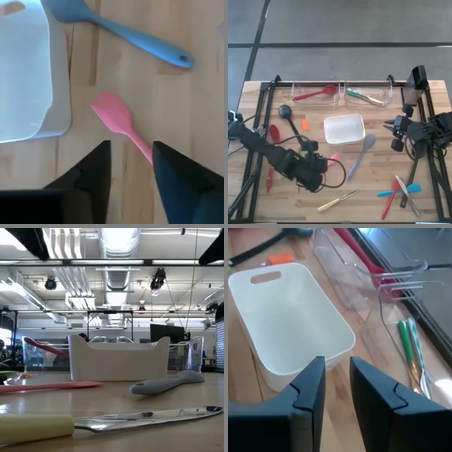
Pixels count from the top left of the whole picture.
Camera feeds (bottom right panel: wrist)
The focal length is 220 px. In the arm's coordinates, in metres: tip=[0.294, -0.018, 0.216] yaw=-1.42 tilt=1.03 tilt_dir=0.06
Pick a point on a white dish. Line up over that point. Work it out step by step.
White dish: at (289, 318)
Spot straight below the gripper: (302, 449)
Gap right in the image ≈ -0.038 m
Gap up in the image ≈ 0.220 m
Image right, in the arm's axes = (cos(yaw), sin(yaw)) = (cos(-1.42), sin(-1.42)) = (0.150, -0.989)
Image up, in the arm's axes = (-sin(yaw), cos(yaw)) = (0.989, 0.150)
Move = gap right × image right + gap up × image up = -0.038 × (0.150, -0.989) + 0.220 × (0.989, 0.150) = (0.212, 0.071) m
Goal = tip + move = (0.294, -0.018) + (0.212, 0.071) = (0.506, 0.053) m
Distance to move = √(0.212² + 0.071²) = 0.224 m
Lined up to begin with (within 0.02 m)? 0.224 ≥ 0.02, so no
